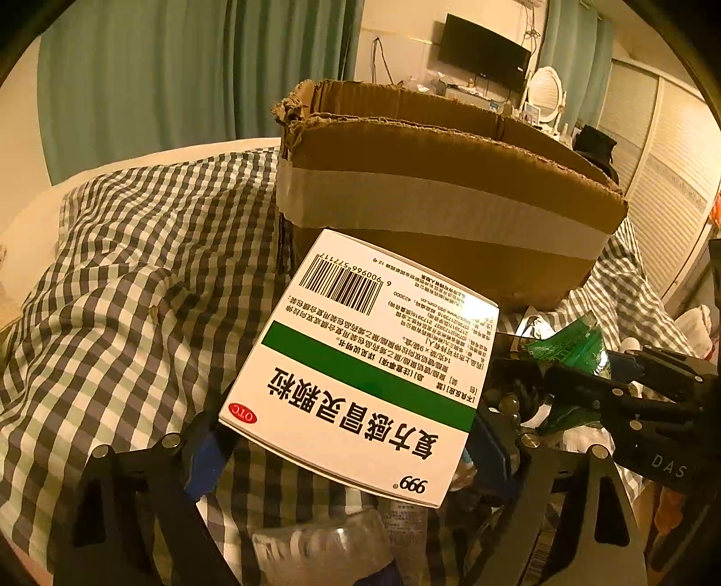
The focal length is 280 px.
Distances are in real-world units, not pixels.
The estimated distance from the spot at 401,435 to the spot at 574,316 is 29.7 cm.
The Euclidean distance from the spot at 138,191 to the spot at 237,324 measures 24.5 cm.
The range from the camera to the spot at 401,435 is 7.4 cm.
